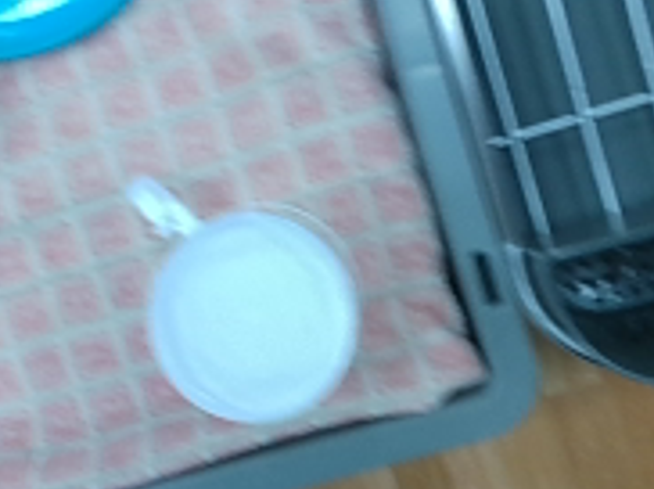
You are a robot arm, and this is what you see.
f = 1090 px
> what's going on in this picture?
a white mug sits upside down on a pink and white checked cloth in a grey tray, with part of a metal rack beside it and a bit of something bright blue in the corner.
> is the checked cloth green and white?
no, it's pink and white
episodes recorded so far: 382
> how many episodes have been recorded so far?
382 episodes
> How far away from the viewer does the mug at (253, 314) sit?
35.4 cm
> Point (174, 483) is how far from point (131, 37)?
17.0 cm
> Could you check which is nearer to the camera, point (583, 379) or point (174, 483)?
point (174, 483)
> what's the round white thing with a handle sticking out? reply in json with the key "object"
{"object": "mug"}
